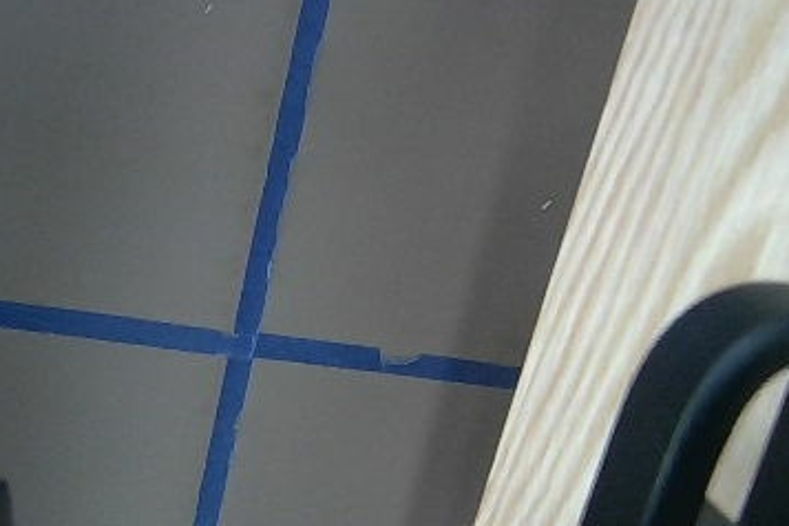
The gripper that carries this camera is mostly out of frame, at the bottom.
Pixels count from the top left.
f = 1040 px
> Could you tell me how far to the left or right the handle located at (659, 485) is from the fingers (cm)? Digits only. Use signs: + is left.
-3.7
